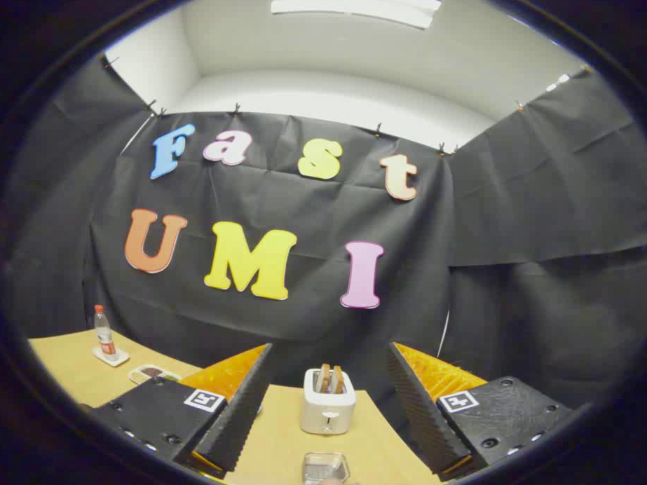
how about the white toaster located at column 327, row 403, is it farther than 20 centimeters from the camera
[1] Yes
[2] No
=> 1
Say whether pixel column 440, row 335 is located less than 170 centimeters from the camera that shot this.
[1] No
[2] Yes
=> 2
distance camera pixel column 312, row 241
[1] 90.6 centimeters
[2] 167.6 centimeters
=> 1
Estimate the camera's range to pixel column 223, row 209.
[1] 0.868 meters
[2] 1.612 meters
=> 1
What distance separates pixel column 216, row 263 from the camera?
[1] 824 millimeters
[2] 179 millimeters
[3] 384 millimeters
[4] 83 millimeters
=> 1
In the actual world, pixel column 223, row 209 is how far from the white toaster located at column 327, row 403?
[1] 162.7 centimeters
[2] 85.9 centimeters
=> 2
